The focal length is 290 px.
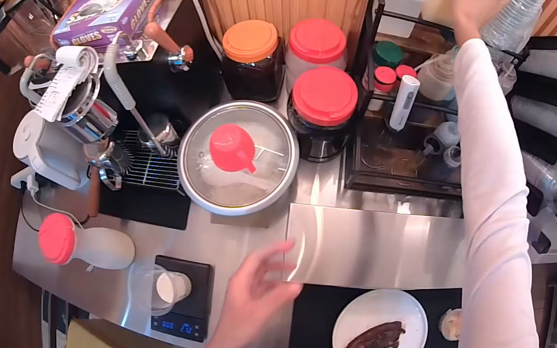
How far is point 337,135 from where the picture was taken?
1.938 feet

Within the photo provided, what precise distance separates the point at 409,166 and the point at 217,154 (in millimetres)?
440

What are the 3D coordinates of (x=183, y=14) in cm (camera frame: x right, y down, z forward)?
(-17.1, -28.3, 43.1)

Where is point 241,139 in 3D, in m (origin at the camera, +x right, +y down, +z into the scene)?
(-0.064, -0.060, 0.485)

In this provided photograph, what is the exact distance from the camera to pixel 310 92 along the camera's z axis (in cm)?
49.8

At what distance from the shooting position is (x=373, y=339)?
506 mm

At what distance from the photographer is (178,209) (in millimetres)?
622

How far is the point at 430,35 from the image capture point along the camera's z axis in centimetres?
48.1

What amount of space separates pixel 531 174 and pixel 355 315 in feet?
1.525

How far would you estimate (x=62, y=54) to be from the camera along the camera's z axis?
366 millimetres

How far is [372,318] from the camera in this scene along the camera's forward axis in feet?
1.725

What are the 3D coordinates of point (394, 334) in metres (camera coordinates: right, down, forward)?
(0.247, 0.345, 0.507)

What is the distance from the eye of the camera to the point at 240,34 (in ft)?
1.854

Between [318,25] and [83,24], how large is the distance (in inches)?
18.71

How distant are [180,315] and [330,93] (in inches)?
21.43

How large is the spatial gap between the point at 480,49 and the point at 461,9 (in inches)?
3.11

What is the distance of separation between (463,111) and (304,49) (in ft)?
1.153

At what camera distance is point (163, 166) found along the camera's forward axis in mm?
603
